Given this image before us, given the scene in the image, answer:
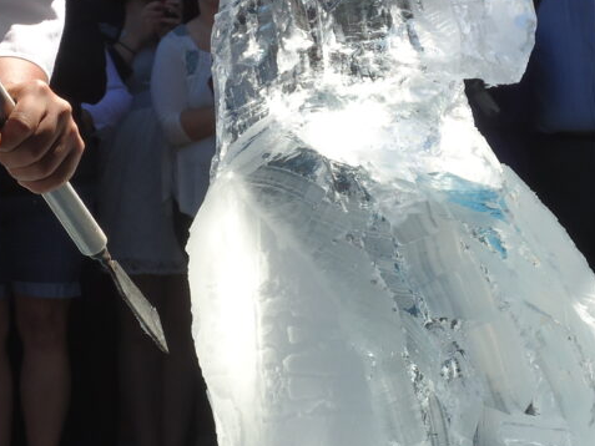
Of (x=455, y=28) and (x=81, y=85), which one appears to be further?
(x=81, y=85)

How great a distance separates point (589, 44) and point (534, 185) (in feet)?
1.56

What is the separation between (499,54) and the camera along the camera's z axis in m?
1.97

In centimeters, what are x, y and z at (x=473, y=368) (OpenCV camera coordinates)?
(17, 14, 171)

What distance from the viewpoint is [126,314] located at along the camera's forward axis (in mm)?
5988

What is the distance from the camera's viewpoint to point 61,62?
557 cm

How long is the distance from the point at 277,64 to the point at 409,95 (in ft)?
0.50

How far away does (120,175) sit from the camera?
586 cm

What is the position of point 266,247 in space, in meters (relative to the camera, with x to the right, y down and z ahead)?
(-0.03, 0.02, 1.78)

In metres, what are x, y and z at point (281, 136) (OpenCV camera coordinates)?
(-0.02, -0.09, 1.86)

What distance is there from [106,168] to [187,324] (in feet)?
1.99

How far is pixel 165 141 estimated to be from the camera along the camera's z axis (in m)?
5.84

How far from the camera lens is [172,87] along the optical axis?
5.72 metres

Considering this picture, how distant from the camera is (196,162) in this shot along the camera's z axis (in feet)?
18.7

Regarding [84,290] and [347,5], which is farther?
[84,290]

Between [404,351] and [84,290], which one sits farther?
[84,290]

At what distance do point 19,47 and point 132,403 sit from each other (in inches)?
148

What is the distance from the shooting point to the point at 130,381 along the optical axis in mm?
5891

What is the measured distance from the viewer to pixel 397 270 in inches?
68.6

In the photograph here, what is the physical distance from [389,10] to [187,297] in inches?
164

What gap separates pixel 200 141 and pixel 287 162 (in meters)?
3.92
